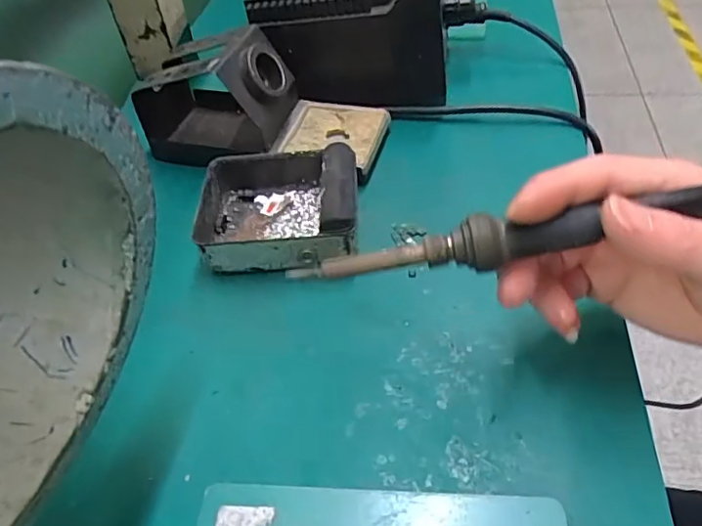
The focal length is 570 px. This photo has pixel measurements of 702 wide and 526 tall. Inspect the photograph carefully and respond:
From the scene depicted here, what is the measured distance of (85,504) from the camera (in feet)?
0.79

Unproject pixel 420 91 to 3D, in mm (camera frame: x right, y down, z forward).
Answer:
(51, -126, 415)

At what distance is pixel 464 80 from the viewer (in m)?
0.46

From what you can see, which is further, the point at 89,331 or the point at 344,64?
the point at 344,64

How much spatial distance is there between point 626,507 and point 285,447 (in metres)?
0.14

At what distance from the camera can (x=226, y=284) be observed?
32.6cm

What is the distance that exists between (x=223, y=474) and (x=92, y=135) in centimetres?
15.5

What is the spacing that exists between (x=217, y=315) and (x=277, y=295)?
0.03 metres

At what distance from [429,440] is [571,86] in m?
0.33

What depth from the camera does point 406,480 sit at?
240mm

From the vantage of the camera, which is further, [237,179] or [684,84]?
[684,84]

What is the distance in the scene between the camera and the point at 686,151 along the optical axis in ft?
4.92

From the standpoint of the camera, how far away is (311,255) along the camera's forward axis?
0.32m

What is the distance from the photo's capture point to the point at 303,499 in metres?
0.23

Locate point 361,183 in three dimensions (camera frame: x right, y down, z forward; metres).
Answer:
(0.007, -0.053, 0.375)

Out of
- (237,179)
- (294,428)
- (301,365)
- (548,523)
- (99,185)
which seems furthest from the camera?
(237,179)

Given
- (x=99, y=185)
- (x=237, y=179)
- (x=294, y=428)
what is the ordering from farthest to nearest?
(x=237, y=179), (x=294, y=428), (x=99, y=185)

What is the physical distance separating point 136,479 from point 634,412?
8.82 inches

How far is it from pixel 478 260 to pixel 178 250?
208 millimetres

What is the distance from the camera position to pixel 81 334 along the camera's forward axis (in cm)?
22.6

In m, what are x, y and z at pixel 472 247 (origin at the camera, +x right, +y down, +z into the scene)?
(0.047, -0.006, 0.217)

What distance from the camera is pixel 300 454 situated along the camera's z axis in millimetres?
249

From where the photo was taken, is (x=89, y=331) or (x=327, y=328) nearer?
(x=89, y=331)
